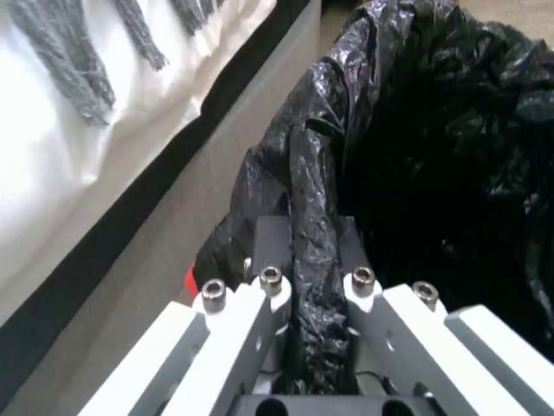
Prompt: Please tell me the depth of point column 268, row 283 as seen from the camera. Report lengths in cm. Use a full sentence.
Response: In this image, the depth of point column 268, row 283 is roughly 9.3 centimetres.

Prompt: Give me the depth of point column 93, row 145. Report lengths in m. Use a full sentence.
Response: In camera coordinates, point column 93, row 145 has a depth of 0.243 metres.

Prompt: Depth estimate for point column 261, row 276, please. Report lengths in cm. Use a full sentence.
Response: The camera is separated from point column 261, row 276 by 9.5 centimetres.

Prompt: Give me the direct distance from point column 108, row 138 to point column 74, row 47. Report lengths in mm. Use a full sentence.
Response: The direct distance between point column 108, row 138 and point column 74, row 47 works out to 59 millimetres.

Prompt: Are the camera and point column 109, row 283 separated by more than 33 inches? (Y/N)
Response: N

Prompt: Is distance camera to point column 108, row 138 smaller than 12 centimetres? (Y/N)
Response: N

